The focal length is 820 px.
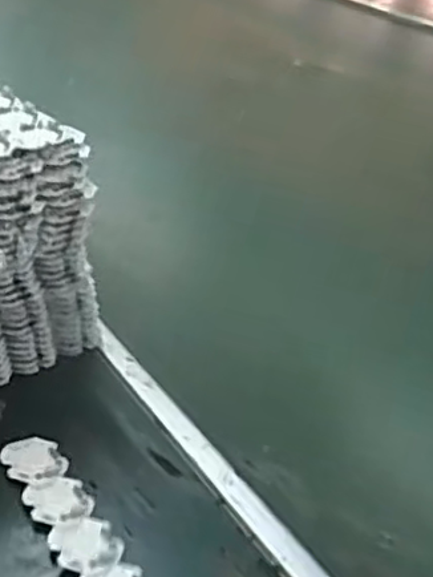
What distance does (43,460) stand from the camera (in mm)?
655

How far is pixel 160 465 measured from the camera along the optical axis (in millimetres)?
671

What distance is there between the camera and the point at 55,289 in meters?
0.72

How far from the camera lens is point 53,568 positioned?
22.61 inches

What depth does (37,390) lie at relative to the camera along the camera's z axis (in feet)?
2.41

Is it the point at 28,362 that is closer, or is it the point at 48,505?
the point at 48,505

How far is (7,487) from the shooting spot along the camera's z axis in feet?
2.07

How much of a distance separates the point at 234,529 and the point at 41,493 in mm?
148

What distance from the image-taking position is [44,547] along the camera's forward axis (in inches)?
23.07

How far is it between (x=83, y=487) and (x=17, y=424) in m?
0.09

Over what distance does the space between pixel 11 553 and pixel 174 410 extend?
0.20m

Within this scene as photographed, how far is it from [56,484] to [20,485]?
0.091 feet

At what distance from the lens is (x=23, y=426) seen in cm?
68.8

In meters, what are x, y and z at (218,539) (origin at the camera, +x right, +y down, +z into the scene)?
(0.000, 0.185, 0.618)

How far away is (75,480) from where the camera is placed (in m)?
0.65

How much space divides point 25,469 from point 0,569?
0.297ft

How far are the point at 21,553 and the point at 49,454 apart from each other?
3.90 inches

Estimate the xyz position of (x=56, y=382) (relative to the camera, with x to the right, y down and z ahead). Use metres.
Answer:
(-0.148, 0.086, 0.749)

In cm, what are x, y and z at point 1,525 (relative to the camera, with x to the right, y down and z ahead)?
(-15.8, 17.4, 59.8)
